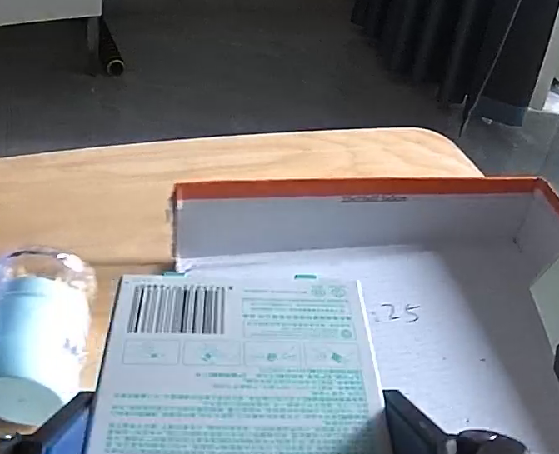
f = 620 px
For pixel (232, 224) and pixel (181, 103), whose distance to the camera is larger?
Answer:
pixel (181, 103)
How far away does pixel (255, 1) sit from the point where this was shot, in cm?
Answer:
roughly 162 centimetres
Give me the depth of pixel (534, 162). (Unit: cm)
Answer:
roughly 127 centimetres
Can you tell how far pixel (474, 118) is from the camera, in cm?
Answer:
roughly 137 centimetres
